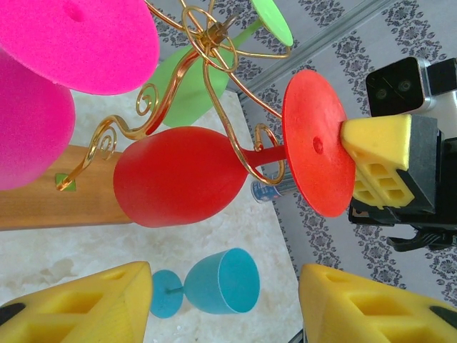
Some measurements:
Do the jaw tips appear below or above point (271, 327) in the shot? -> The jaw tips appear above point (271, 327) in the shot.
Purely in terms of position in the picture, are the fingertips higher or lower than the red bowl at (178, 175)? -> The fingertips are lower in the picture.
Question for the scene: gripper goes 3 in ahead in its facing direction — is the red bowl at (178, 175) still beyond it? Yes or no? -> Yes.
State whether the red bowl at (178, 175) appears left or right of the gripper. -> Confirmed: left.
